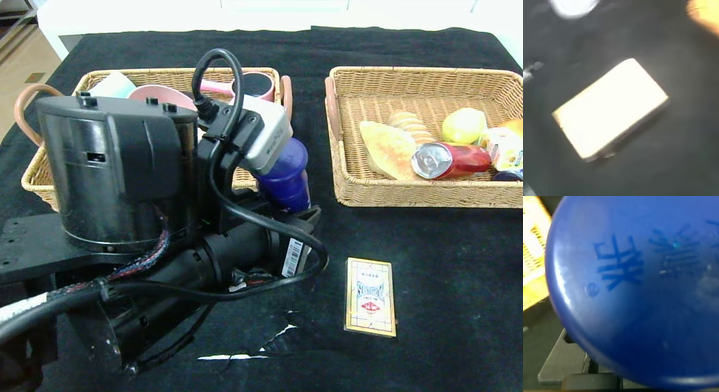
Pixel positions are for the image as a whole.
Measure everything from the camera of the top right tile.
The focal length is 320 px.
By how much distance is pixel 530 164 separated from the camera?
33.3cm

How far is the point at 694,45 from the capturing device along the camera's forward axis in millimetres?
359

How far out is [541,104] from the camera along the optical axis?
1.179 feet

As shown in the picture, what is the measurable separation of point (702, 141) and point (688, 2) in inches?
6.80

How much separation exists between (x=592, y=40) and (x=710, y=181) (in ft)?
0.671

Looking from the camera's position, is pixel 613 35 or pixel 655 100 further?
pixel 613 35

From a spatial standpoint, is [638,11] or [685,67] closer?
[685,67]

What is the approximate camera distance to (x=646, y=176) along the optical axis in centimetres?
31.1

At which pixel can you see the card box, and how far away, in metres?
[612,106], 0.326 metres

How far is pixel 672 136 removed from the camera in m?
0.322

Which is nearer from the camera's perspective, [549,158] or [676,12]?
[549,158]

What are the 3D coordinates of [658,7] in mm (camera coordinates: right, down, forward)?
(46, -112, 388)

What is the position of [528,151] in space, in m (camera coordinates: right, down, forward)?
(-0.098, 0.056, 0.339)

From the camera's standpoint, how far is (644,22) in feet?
1.255

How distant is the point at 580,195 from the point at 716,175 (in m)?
0.129

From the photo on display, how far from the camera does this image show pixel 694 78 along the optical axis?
13.52 inches

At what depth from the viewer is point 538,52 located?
1.274ft

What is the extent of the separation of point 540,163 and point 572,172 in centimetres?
3.7
